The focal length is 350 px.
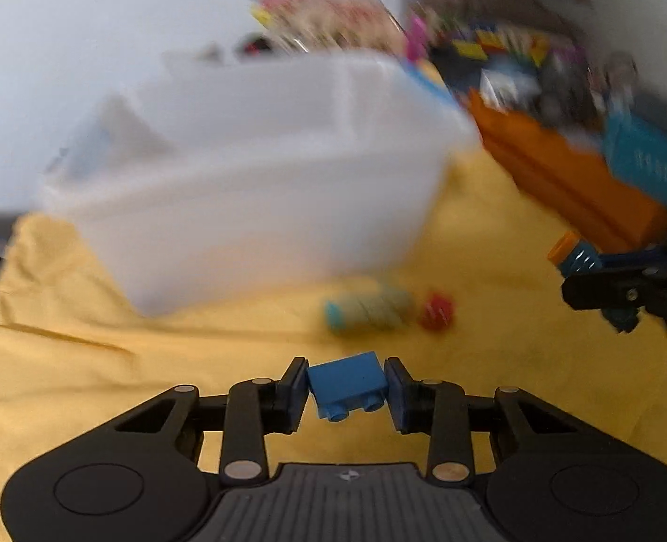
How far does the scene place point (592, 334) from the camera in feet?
0.742

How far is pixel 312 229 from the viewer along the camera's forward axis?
0.739ft

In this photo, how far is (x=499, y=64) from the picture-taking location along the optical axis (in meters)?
0.438

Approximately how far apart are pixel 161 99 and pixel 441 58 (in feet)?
1.575

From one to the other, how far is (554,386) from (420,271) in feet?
0.475

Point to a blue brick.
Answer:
[347,384]

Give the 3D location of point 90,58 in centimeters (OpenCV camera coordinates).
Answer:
(-45.6, -40.1, 44.6)

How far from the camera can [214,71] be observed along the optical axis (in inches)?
10.41

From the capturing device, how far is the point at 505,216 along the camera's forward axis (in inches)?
13.47

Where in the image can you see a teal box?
(648, 164)

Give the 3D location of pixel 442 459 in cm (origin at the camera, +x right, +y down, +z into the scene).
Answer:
(2.2, 3.8, 6.1)

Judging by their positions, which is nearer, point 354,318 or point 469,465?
point 469,465

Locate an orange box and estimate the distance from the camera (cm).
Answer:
(559, 178), 33.8 cm

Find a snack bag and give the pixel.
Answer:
[328, 18]

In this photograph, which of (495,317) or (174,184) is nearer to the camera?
(174,184)

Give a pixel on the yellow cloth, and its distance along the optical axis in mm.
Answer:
[111, 376], 206 mm

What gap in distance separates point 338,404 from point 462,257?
0.216 meters

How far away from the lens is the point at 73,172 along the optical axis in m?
0.178

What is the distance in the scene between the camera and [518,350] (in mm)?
224

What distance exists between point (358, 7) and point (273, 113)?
12.33 inches

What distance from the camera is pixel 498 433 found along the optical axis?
3.11 inches

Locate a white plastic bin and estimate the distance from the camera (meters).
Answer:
(252, 178), 0.179 meters
